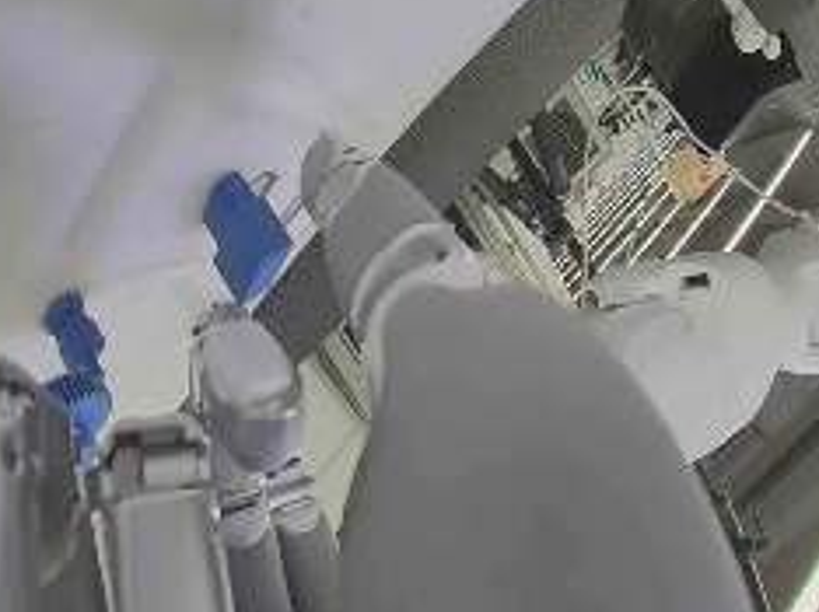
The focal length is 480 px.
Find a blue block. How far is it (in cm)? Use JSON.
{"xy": [250, 257], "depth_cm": 13.9}
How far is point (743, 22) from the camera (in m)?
2.015
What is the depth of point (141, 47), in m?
0.079
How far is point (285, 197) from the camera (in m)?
0.185
